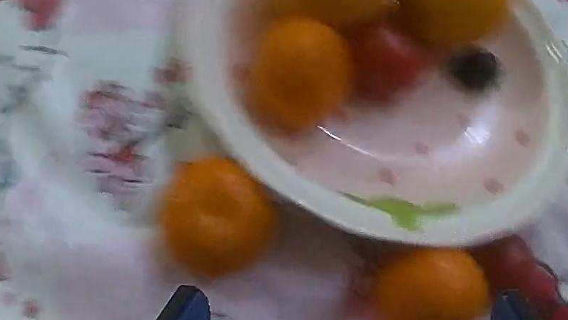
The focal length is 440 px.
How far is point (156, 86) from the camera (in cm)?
17.1
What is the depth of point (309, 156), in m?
0.181
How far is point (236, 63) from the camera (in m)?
0.181
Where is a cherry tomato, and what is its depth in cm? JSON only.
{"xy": [389, 60], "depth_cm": 18.9}
